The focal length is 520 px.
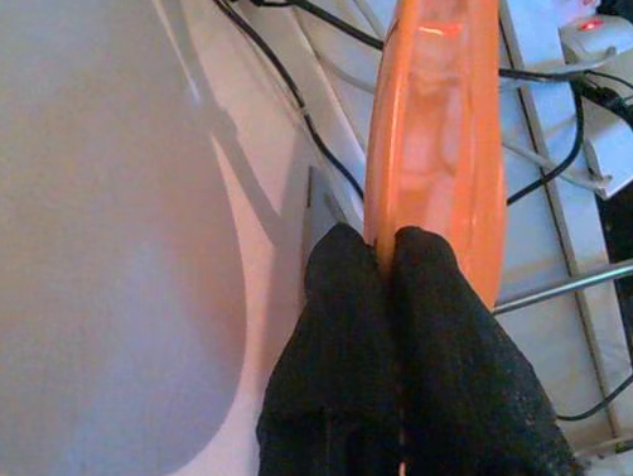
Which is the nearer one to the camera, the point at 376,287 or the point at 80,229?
the point at 376,287

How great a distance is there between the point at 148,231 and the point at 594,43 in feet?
1.48

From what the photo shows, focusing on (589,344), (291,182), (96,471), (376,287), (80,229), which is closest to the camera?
(376,287)

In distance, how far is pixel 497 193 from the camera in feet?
0.79

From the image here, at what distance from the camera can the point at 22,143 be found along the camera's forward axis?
0.14 m

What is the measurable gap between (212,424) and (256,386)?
0.137 ft

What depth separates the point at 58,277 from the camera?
0.437 feet

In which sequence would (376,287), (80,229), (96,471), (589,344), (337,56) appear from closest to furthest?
(376,287)
(96,471)
(80,229)
(337,56)
(589,344)

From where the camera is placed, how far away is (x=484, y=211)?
0.23 metres

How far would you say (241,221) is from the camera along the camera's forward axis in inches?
10.57

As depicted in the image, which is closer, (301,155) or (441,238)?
(441,238)

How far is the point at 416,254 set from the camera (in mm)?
83

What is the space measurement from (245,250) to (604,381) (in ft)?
2.01

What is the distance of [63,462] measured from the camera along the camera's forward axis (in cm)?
11.5

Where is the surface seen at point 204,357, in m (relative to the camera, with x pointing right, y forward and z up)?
(-0.040, 0.184, -0.043)

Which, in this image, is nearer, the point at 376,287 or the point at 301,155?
the point at 376,287

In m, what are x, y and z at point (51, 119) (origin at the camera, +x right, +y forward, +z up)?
(-0.080, 0.153, 0.035)

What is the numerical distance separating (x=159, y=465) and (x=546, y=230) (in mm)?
523

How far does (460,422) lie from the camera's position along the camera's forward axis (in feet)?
0.19

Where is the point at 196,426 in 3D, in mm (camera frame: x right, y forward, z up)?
(-38, 164, -60)

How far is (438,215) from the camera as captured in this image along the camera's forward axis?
0.20 m

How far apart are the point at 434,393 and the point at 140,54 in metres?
0.22
